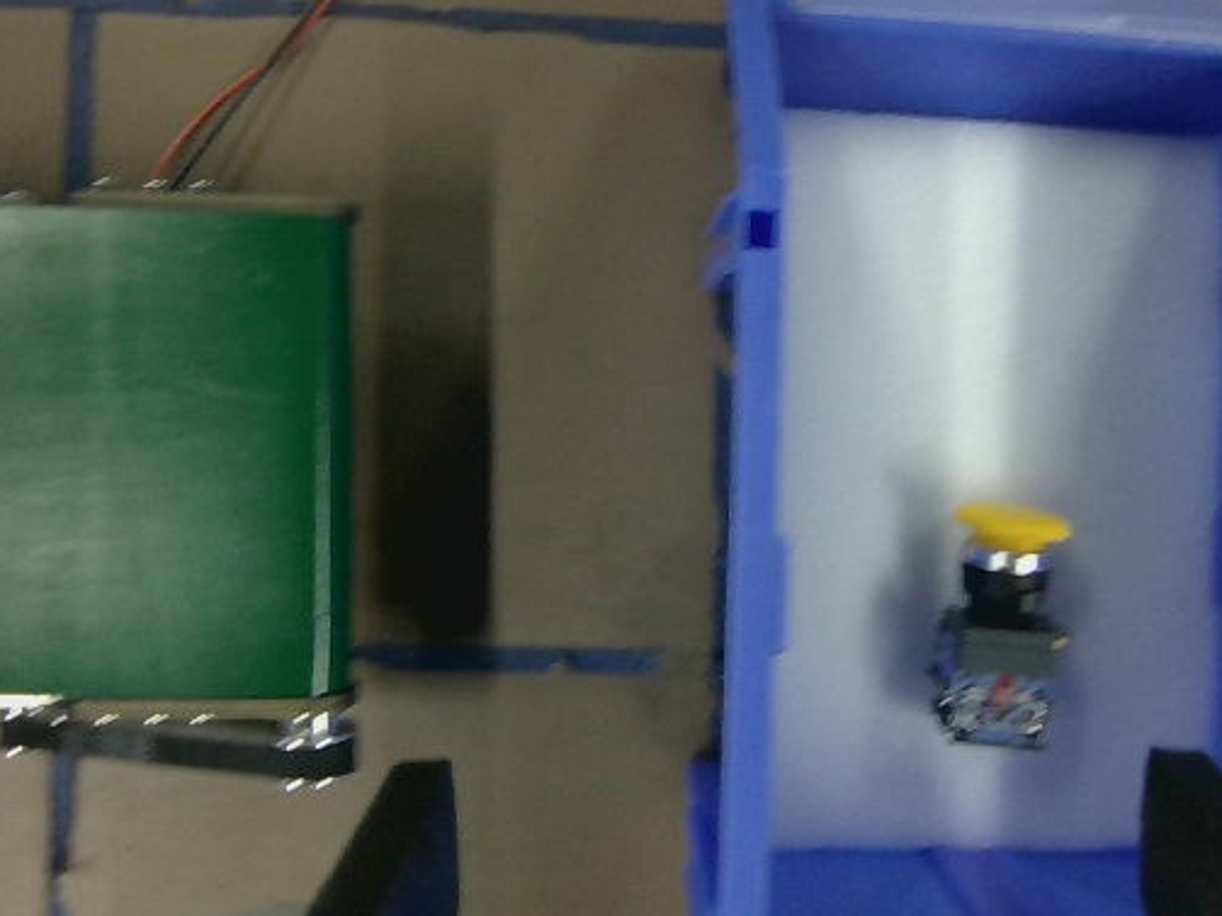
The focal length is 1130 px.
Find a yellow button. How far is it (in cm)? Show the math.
Pixel: (1014, 530)
Endpoints: (959, 520), (1067, 538)
Apparent size = sqrt((1067 - 959)^2 + (538 - 520)^2) = 109 px
Actual size ≈ 3.5 cm
Distance = focal length * actual size / apparent size = 1130 * 3.5 / 109 = 36.3 cm
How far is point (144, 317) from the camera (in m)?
0.34
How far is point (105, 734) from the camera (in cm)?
35.2
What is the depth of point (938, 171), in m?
0.40
